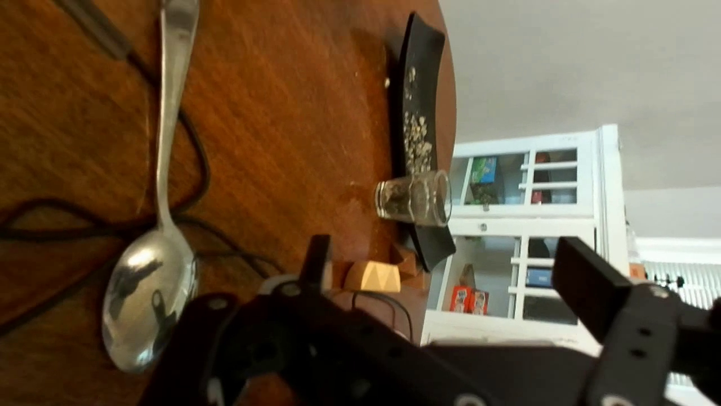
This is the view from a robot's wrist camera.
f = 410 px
I want to know how far the spot at pixel (2, 277) is from the spot at pixel (631, 138). Use mm.
In the real scene, the spot at pixel (2, 277) and the spot at pixel (631, 138) are separated by 2633 mm, point to point.

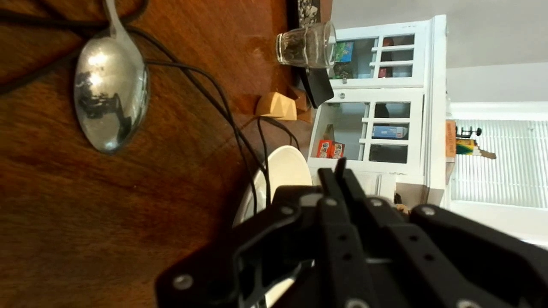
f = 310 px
I want to know how far the spot at pixel (399, 161) is from the spot at pixel (424, 81). Use mm.
In the real scene, the spot at pixel (399, 161) and the spot at pixel (424, 81) are separated by 579 mm, point to point.

